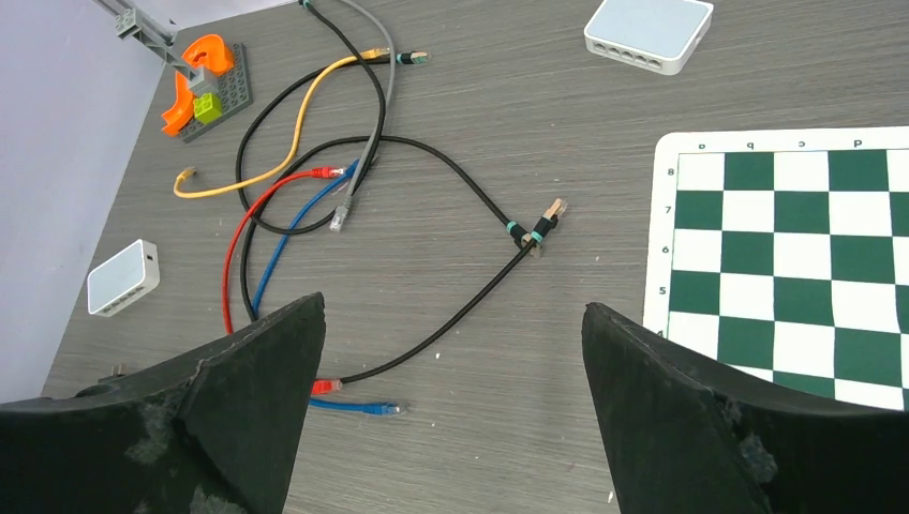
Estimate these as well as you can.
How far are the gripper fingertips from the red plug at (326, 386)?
About 0.336 metres
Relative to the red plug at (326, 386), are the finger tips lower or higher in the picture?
Higher
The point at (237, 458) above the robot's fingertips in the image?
No
